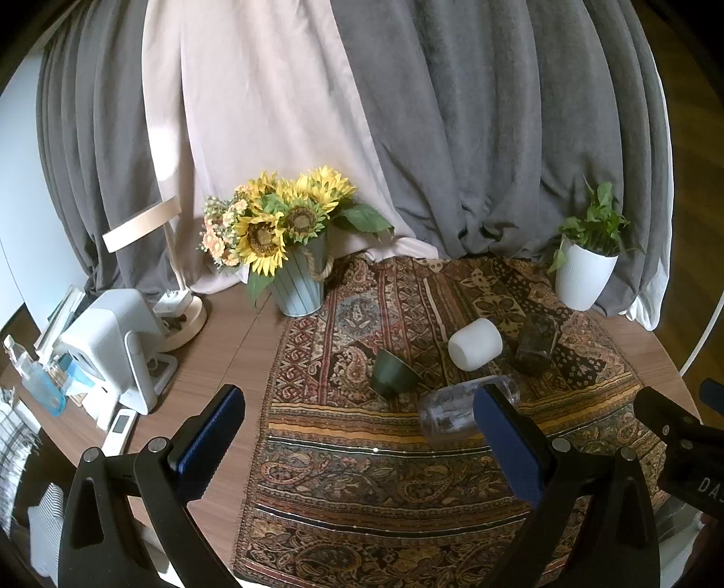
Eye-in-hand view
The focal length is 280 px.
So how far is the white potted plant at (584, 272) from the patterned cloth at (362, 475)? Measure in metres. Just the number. 0.533
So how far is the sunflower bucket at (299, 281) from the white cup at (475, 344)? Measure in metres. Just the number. 0.316
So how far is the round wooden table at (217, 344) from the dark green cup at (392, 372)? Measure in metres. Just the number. 0.360
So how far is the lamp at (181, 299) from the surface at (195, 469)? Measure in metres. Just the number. 0.607
